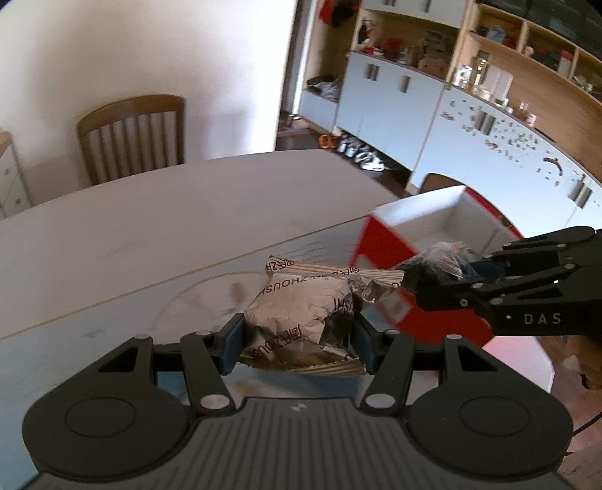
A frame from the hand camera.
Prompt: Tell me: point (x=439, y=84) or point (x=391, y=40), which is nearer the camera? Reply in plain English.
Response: The nearer one is point (x=439, y=84).

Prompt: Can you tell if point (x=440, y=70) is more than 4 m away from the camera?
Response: no

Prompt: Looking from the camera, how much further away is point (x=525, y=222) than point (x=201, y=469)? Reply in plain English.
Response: By about 1.41 m.

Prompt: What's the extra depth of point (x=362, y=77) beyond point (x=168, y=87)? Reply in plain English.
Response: It's 1.19 m farther away.

